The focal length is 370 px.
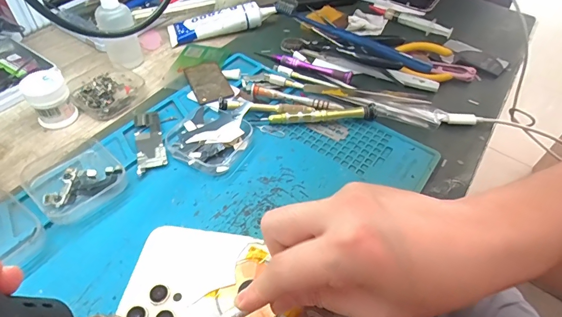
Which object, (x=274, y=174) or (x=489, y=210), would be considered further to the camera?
(x=274, y=174)

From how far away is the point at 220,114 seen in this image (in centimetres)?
34.8

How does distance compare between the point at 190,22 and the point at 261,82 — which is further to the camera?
the point at 190,22

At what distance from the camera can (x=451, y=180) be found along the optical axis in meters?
0.323

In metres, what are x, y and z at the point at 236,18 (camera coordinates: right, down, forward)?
(-0.054, -0.169, 0.447)

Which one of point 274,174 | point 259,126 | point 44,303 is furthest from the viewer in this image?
point 259,126

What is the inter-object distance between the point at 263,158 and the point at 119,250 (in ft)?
0.445

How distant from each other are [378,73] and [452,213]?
24.1 centimetres

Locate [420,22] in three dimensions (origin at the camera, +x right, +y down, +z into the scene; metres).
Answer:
(0.183, -0.178, 0.485)

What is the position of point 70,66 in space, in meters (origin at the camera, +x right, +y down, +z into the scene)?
(-0.231, -0.100, 0.405)

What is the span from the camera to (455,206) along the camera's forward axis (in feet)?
0.693

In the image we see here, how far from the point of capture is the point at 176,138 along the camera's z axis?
33.1 centimetres

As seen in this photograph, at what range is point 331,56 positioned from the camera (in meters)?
0.426

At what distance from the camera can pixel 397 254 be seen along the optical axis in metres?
0.176

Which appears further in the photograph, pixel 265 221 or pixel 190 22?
pixel 190 22

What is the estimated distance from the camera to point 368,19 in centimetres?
49.6

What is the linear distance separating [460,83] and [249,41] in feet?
0.817

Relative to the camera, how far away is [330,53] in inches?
16.64

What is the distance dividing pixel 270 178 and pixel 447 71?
0.252 metres

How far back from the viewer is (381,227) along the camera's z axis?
0.180 metres

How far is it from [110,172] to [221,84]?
14.3cm

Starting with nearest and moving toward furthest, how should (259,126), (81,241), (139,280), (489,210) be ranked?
(489,210) < (139,280) < (81,241) < (259,126)

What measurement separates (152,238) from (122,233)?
0.102 ft
